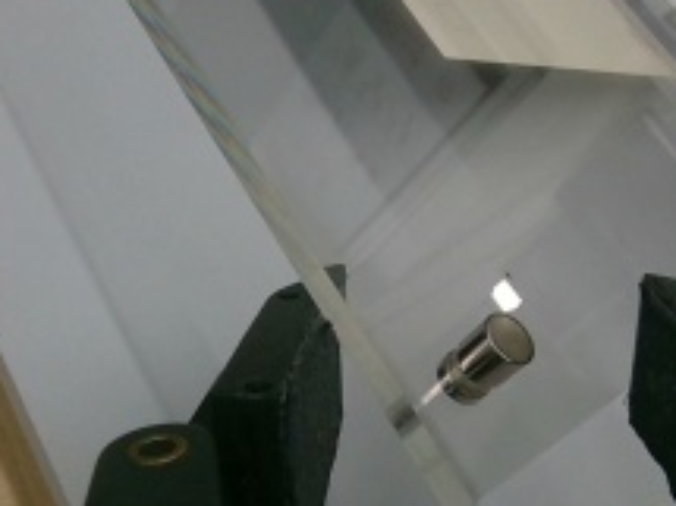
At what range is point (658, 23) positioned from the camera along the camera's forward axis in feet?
0.87

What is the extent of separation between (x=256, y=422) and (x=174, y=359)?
6.3 centimetres

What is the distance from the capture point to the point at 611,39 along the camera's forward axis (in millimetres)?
243

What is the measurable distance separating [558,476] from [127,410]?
8.4 cm

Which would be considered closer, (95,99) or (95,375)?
(95,375)

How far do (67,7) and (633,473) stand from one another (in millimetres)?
165

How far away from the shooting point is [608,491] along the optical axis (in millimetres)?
135

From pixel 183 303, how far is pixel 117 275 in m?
0.01

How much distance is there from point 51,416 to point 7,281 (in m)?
0.03

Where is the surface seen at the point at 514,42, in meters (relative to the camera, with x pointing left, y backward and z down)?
(-0.058, -0.220, -0.069)

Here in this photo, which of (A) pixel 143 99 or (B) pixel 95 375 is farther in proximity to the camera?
(A) pixel 143 99

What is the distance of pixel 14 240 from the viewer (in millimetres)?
134

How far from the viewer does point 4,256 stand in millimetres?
132

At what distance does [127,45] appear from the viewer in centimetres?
16.8

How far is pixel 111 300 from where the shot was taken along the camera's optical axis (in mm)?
132

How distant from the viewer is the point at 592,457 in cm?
13.8

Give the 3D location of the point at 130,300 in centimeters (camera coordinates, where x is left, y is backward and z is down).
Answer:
(3.8, -13.2, 0.9)

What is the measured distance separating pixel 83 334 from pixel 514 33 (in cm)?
16.6

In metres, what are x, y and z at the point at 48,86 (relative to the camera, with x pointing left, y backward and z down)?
(0.060, -0.155, -0.035)

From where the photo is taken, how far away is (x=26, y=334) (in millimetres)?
126

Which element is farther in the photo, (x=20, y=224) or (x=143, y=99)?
(x=143, y=99)
